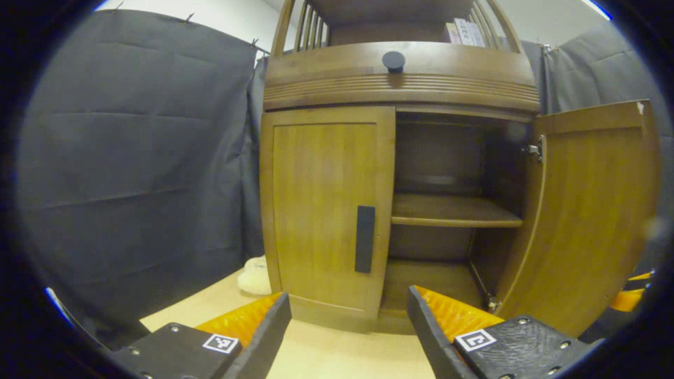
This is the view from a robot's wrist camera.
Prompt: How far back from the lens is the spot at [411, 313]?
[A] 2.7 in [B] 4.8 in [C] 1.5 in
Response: [B]

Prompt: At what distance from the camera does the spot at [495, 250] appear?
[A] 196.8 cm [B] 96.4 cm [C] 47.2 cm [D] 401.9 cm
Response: [C]

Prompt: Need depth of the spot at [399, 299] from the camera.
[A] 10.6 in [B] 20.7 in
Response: [B]

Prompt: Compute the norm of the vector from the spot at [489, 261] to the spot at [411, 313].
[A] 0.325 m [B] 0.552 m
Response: [B]

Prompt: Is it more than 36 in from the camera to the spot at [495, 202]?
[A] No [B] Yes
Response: [A]

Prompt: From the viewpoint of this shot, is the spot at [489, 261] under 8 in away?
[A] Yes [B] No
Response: [B]

